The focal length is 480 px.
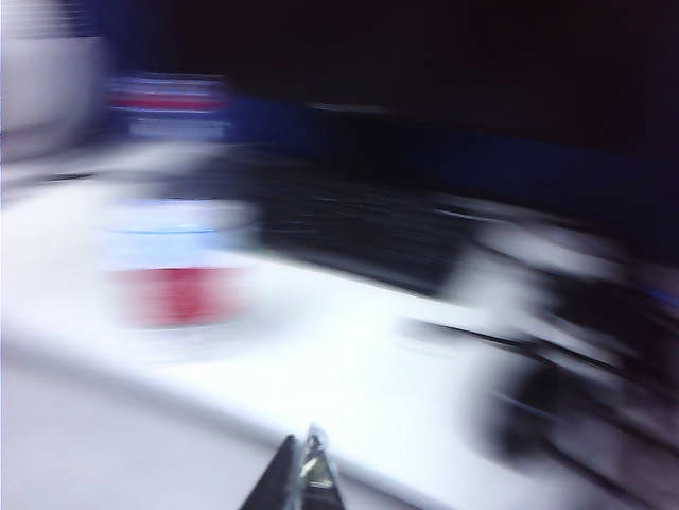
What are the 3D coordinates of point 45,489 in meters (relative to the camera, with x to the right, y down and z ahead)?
(-0.210, 0.165, 0.337)

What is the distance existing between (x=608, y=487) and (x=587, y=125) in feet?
1.025

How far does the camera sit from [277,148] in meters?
0.776

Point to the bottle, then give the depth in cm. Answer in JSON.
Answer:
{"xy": [175, 255], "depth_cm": 35.6}

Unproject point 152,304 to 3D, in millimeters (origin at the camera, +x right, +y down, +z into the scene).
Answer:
(-151, 40, 377)

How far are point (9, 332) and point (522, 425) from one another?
0.431 meters

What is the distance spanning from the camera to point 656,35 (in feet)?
1.300

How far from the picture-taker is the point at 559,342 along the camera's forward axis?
42.5 cm

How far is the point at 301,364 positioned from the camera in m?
0.399

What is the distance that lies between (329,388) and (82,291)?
0.270 metres

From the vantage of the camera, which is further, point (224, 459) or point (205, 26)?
point (205, 26)

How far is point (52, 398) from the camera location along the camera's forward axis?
1.325ft

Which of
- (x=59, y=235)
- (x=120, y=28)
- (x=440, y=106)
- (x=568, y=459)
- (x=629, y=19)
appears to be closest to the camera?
(x=568, y=459)

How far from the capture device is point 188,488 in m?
0.333

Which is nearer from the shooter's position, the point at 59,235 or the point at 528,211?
the point at 59,235

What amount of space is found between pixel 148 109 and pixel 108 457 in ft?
2.139

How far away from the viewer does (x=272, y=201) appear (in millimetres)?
584

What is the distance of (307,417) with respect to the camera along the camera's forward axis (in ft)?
1.165
